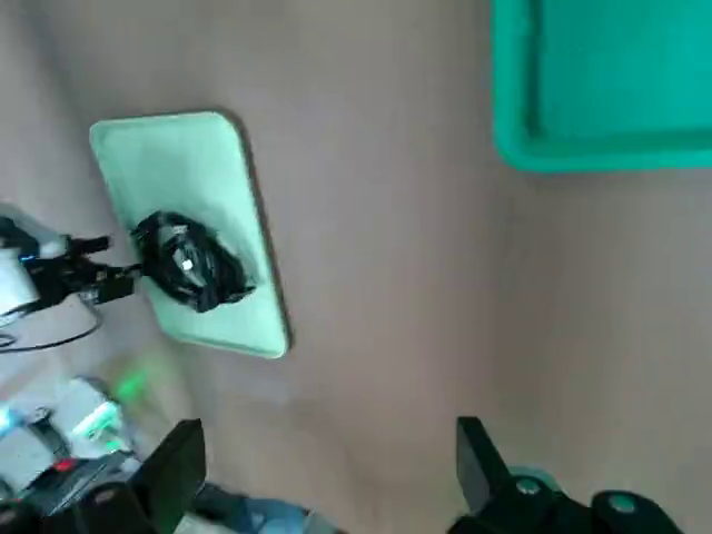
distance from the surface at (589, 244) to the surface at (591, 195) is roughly 5 cm
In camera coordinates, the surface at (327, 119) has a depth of 48 cm.
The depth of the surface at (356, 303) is 59 cm.
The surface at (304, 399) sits 73 cm from the camera.
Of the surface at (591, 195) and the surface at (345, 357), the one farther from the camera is the surface at (345, 357).
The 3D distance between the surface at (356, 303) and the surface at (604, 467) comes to 38 cm.
